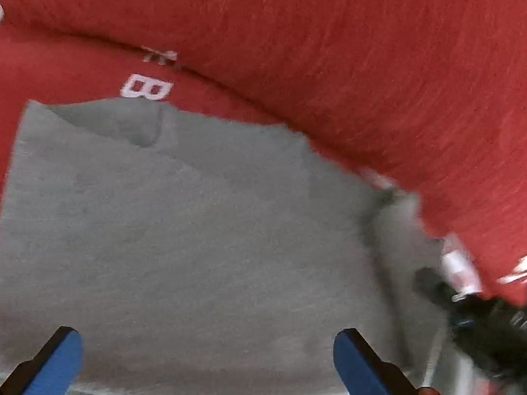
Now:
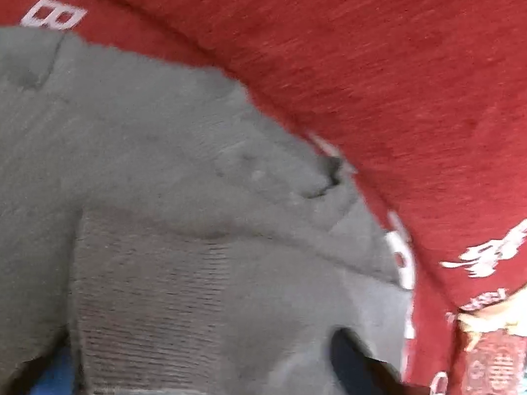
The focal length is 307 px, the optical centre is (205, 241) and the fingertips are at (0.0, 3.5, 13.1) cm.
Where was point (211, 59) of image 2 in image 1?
[275, 117]
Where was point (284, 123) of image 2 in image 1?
[341, 164]
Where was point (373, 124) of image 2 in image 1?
[413, 154]
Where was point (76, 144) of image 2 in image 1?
[185, 187]
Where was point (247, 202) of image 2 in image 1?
[316, 230]
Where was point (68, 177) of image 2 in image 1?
[182, 211]
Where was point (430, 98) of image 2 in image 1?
[452, 123]
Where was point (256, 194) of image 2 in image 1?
[323, 224]
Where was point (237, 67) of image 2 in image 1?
[298, 121]
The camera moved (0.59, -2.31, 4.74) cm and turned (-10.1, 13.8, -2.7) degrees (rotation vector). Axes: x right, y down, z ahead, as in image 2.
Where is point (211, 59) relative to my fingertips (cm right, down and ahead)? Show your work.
Match in image 1: (275, 117)
Lens distortion: too large to triangulate
Depth by eye ≈ 19.2 cm
Right of the camera ≈ 0.4 cm
Down from the camera ≈ -13.0 cm
From the fingertips = (right, down, depth) − fingertips = (0.4, -13.0, 19.2) − (0.0, 3.5, 13.1) = (0.4, -16.5, 6.1) cm
Is that point where the fingertips would close? no
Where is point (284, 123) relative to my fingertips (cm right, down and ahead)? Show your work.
Match in image 1: (341, 164)
Lens distortion: too large to triangulate
Depth by eye ≈ 23.0 cm
Right of the camera ≈ 6.4 cm
Down from the camera ≈ -9.5 cm
From the fingertips = (right, down, depth) − fingertips = (6.4, -9.5, 23.0) − (0.0, 3.5, 13.1) = (6.4, -13.0, 9.9) cm
Is that point where the fingertips would close? no
